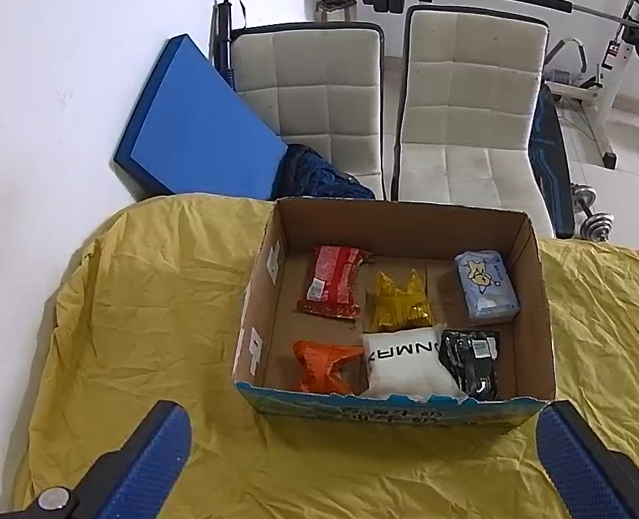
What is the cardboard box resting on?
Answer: It is resting on a surface covered with a wrinkled cloth.
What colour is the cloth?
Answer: The cloth is yellow.
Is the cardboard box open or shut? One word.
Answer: Open
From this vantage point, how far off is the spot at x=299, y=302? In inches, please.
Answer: 22.7 inches from the camera.
